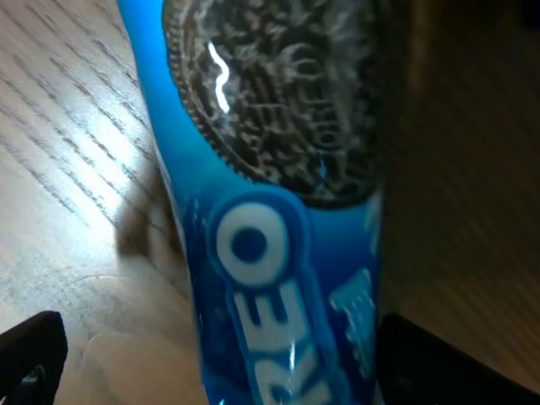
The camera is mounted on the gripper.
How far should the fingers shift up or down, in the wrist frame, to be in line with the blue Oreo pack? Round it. 7 cm up
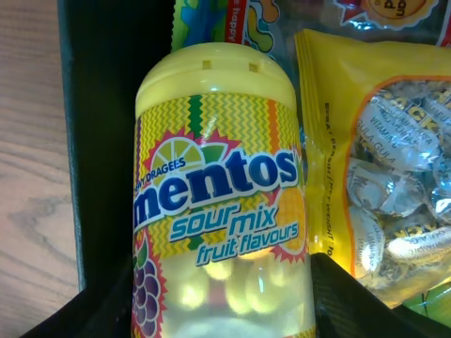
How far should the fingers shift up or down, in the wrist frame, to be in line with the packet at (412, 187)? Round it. 3 cm up
